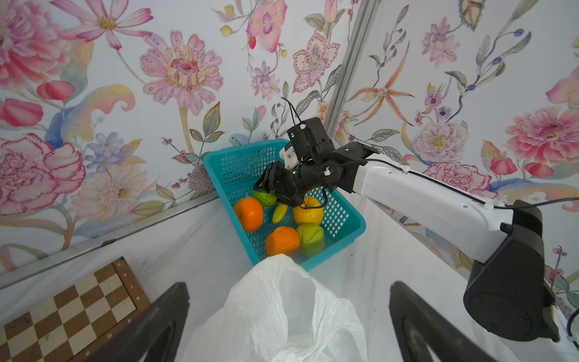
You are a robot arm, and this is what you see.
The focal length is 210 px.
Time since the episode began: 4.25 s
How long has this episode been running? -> 4.25 s
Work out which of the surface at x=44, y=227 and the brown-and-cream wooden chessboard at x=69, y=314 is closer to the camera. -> brown-and-cream wooden chessboard at x=69, y=314
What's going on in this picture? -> A white robot arm with a black gripper is reaching into a teal basket holding orange, yellow and green fruit or vegetables. A crumpled white bag stands open in front, and a checkered board lies off to the left. The white table is surrounded by panels covered in colorful flowers and starfish.
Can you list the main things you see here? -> Robot arm, basket of produce, chessboard, white bag, floral backdrop
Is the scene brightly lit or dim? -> Fairly bright, with soft, even light
